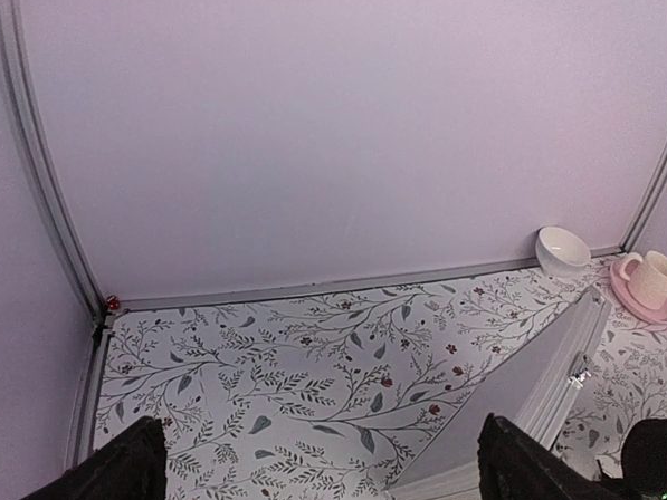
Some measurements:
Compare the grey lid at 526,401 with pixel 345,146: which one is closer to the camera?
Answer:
the grey lid at 526,401
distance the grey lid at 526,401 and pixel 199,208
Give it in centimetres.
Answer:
approximately 45.2 centimetres
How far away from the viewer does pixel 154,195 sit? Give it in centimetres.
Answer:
approximately 47.3 centimetres
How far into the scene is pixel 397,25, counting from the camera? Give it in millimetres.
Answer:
approximately 398 millimetres
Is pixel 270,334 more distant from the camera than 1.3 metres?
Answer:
no
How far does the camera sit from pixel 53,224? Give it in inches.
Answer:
approximately 17.1 inches
